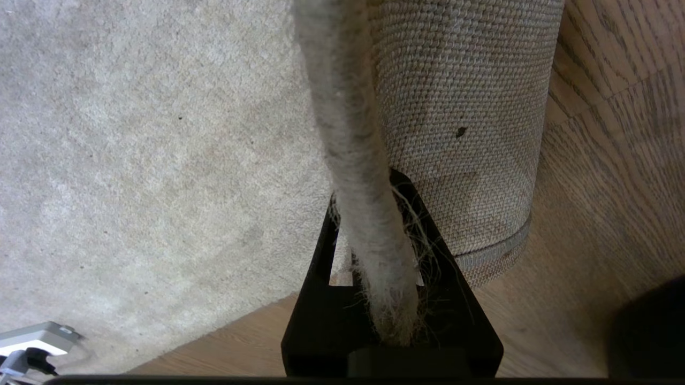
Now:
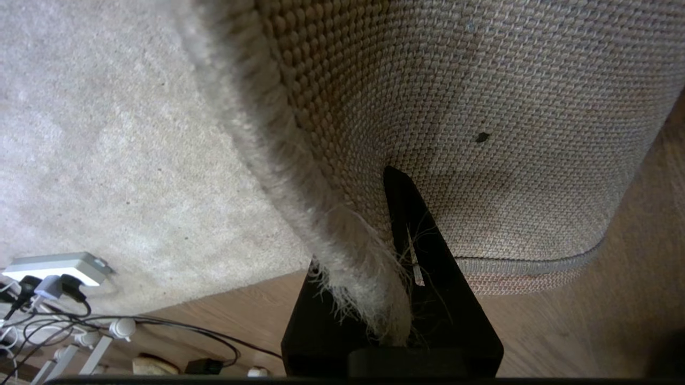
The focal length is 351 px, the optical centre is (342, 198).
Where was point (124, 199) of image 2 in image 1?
[78, 264]
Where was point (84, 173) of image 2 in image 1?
[33, 245]
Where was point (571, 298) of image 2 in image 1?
[516, 295]
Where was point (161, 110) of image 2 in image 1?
[95, 178]
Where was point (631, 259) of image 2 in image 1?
[553, 251]
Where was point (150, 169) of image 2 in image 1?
[96, 232]
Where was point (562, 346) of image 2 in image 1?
[525, 342]
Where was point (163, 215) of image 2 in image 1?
[119, 274]
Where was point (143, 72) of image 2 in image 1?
[71, 149]
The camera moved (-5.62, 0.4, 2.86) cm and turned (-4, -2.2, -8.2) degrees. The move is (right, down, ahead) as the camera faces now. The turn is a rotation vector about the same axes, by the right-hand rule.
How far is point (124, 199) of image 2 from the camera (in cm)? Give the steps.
Match in image 1: (78, 264)
Lens distortion: small
With the camera's turn undone = (78, 264) rotated by (4, 2.2, 8.2) degrees = (95, 202)
Parallax in x = 95 - 124 = -29 px
Pixels from centre = 95 - 342 = -247 px
Depth = (focal length * move right - pixels from centre * move ahead) / parallax = (351 * (-5.62) - (-247) * 2.86) / (-29) = (-1972.62 - (-706.42)) / (-29) = -1266.2 / (-29) = 43.7 cm
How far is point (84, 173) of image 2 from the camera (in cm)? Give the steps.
Match in image 1: (33, 245)
Lens distortion: small
With the camera's turn undone = (33, 245) rotated by (4, 2.2, 8.2) degrees = (55, 177)
Parallax in x = 55 - 84 = -29 px
Pixels from centre = 55 - 342 = -287 px
Depth = (focal length * move right - pixels from centre * move ahead) / parallax = (351 * (-5.62) - (-287) * 2.86) / (-29) = (-1972.62 - (-820.82)) / (-29) = -1151.8 / (-29) = 39.7 cm
